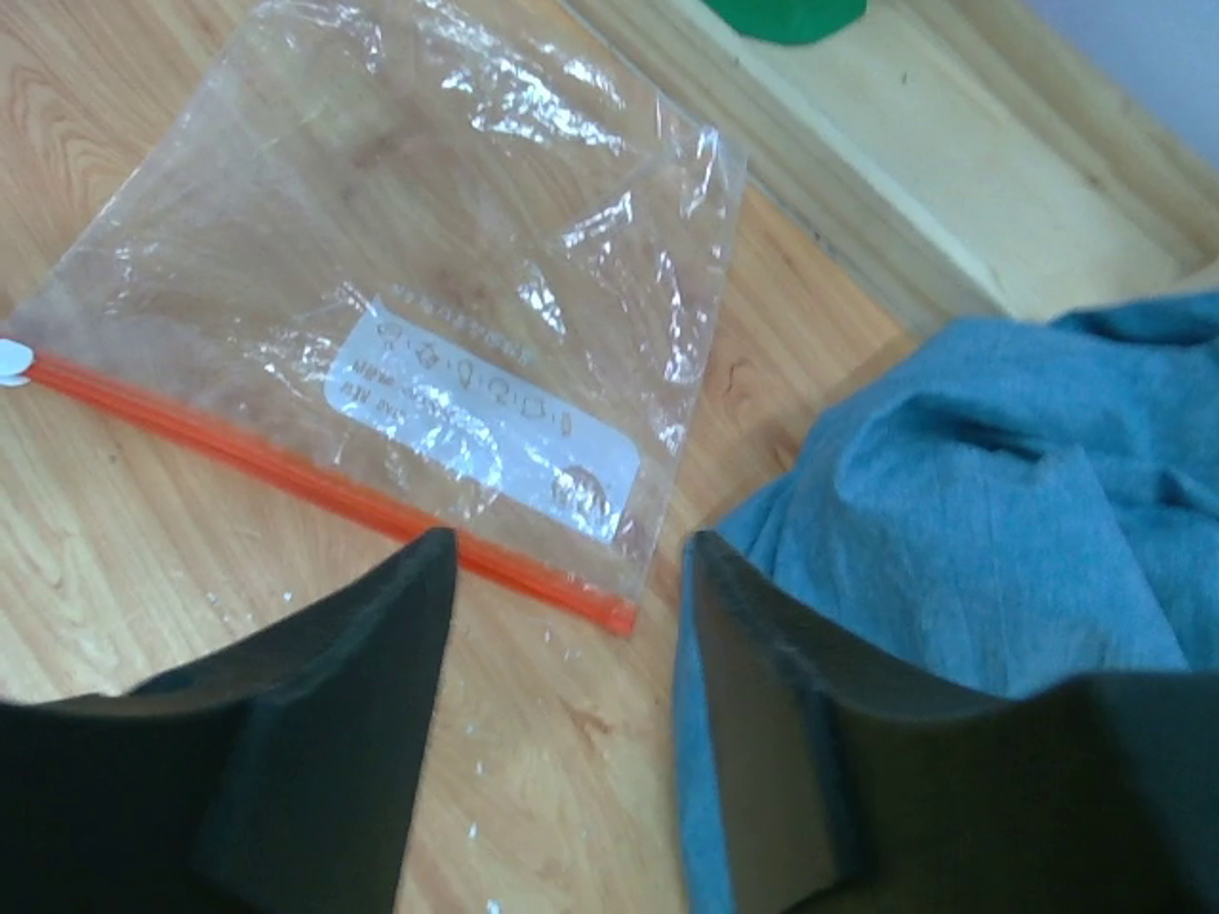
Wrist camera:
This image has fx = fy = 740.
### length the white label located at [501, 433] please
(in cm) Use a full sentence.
Measured end to end, the white label located at [501, 433] is approximately 14 cm.

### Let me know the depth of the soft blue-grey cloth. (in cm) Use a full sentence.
The picture puts the soft blue-grey cloth at a depth of 22 cm.

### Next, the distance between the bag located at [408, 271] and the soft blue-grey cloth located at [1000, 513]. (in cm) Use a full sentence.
The actual distance between the bag located at [408, 271] and the soft blue-grey cloth located at [1000, 513] is close to 26 cm.

